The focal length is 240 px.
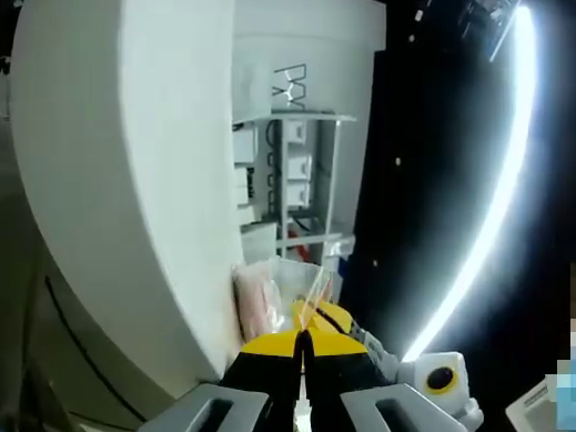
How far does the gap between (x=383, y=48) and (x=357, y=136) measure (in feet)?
4.426

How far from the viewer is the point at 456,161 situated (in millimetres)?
2015

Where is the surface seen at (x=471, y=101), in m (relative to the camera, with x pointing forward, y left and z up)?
(1.677, -1.875, 1.253)

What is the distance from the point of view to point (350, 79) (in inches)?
99.57

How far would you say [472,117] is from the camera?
5.643 ft

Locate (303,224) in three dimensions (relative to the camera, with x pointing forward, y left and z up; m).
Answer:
(3.016, -0.199, -0.114)

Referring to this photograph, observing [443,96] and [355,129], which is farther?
[355,129]

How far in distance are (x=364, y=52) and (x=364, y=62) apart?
14.6 cm

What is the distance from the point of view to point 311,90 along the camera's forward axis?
249.6 centimetres

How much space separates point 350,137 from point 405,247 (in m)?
1.642

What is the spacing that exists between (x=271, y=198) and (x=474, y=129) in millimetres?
2502

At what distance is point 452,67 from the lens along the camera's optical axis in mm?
1732

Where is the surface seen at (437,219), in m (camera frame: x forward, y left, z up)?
(2.354, -1.750, -0.014)

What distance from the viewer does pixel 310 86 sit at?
8.104 ft

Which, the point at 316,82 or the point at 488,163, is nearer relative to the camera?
the point at 488,163

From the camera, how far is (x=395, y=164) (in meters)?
2.806

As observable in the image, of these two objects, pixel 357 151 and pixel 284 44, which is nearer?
pixel 284 44

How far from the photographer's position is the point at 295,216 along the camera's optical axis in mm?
2977

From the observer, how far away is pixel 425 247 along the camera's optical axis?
8.360 feet

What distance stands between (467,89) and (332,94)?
162.3 cm

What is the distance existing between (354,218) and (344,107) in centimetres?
165.8
